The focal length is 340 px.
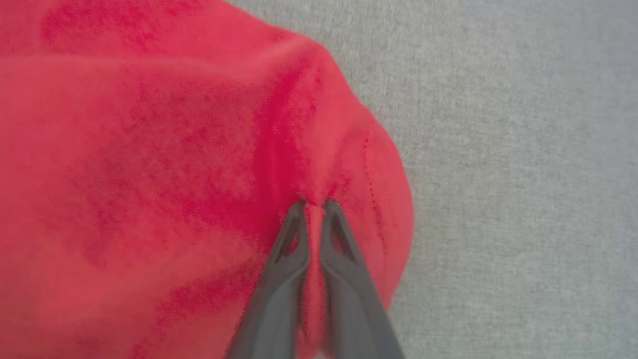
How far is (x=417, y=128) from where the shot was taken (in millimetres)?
150

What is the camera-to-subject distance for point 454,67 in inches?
6.34

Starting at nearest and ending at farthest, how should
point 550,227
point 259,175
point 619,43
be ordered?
point 259,175 → point 550,227 → point 619,43

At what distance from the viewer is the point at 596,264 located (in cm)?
15.2

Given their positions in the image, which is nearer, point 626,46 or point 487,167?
point 487,167

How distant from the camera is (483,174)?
0.495 ft

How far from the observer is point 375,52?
156 mm

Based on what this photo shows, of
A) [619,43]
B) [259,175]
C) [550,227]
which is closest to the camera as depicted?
[259,175]

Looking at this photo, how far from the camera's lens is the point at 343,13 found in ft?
0.520

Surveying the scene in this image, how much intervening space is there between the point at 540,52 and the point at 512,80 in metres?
0.029

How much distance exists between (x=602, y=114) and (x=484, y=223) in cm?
9.9

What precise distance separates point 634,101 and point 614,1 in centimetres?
7.2

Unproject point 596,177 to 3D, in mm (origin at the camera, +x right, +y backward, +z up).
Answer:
(140, -161, 1)

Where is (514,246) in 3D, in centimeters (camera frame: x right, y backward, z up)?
(8.9, -14.7, -3.0)

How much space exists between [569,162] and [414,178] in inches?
3.34

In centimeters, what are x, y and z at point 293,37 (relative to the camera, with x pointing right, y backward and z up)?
(-1.1, -14.8, 6.2)

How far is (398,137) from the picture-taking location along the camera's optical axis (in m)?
0.148

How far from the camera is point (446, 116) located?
0.505 feet

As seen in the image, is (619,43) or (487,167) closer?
(487,167)

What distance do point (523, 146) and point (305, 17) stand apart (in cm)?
12.0

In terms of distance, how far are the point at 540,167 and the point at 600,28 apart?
107 mm

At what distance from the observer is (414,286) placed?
0.137 m

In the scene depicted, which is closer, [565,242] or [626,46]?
[565,242]
